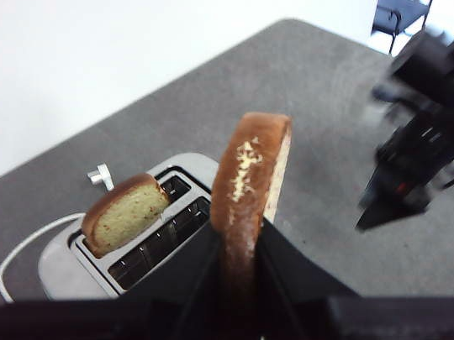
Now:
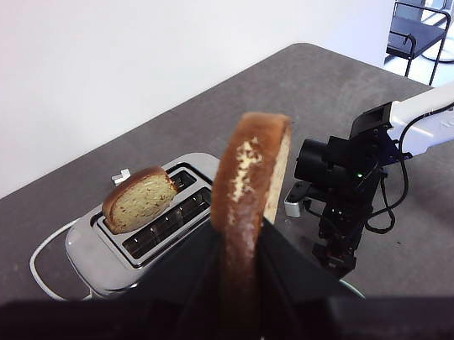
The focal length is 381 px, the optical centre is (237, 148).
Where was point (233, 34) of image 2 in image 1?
[219, 9]
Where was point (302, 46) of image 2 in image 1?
[291, 22]
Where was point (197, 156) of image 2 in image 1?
[190, 158]
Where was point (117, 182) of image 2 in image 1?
[94, 181]
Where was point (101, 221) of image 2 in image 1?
[80, 241]
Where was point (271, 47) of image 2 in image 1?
[258, 23]
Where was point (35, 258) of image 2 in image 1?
[3, 272]
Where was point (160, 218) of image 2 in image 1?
[150, 236]
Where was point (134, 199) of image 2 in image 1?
[120, 214]
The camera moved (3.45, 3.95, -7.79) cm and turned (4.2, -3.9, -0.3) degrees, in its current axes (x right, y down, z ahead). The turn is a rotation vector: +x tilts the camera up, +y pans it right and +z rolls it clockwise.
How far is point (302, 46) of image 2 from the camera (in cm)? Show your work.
Match in image 1: (291, 22)
Lens distortion: small
Corrected for the turn = (291, 22) rotated by (-4.2, 3.9, 0.3) degrees = (317, 51)
Shift in x = 317 - 302 = 15 px
Pixels from centre = 317 - 237 = 80 px
Depth = (focal length * move right - pixels from centre * move ahead) / shift = (381 * 3.45 - 80 * (-7.79)) / 15 = (1314.45 - (-623.2)) / 15 = 1937.65 / 15 = 129.2 cm
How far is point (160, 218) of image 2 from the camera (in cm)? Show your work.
Match in image 1: (150, 236)
Lens distortion: small
Corrected for the turn = (150, 236) rotated by (-4.2, 3.9, 0.3) degrees = (175, 264)
Shift in y = 264 - 218 = 46 px
Pixels from centre = 264 - 148 = 116 px
Depth = (focal length * move down - pixels from centre * move ahead) / shift = (381 * 3.95 - 116 * (-7.79)) / 46 = (1504.95 - (-903.64)) / 46 = 2408.59 / 46 = 52.4 cm
